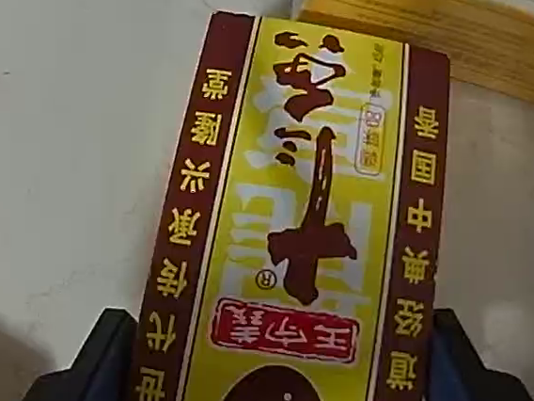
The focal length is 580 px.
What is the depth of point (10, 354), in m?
0.134
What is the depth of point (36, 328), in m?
0.138
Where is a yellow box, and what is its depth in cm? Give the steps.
Pixel: (277, 371)
Opposite edges: (140, 320), (425, 372)
Size in the image = sqrt((425 - 140)^2 + (372 - 320)^2) = 290 px
Physical size: about 5.8 cm
Depth = focal length * physical size / size in the image = 580 * 5.8 / 290 = 11.6 cm
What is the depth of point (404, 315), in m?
0.113
